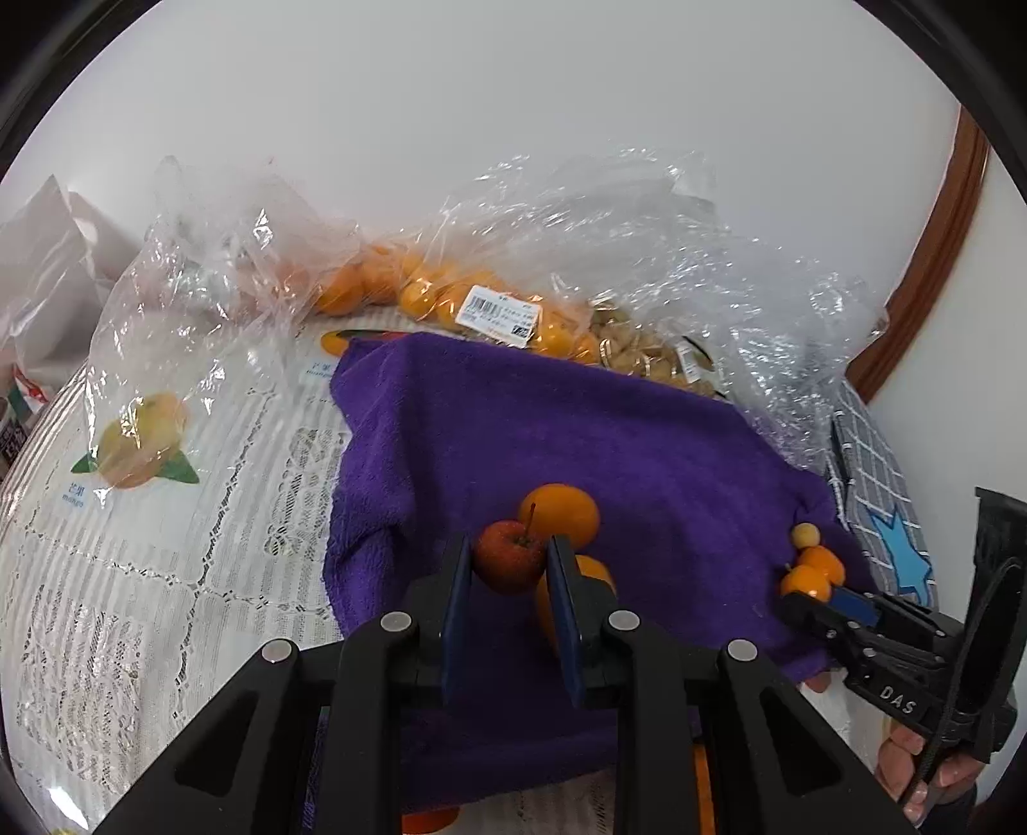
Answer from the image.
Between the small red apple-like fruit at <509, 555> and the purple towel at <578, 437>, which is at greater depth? I'd go with the purple towel.
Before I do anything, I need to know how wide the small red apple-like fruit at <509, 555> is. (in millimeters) Something like 23 millimeters.
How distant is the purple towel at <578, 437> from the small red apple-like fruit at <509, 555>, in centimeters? Estimated: 14.2 centimeters.
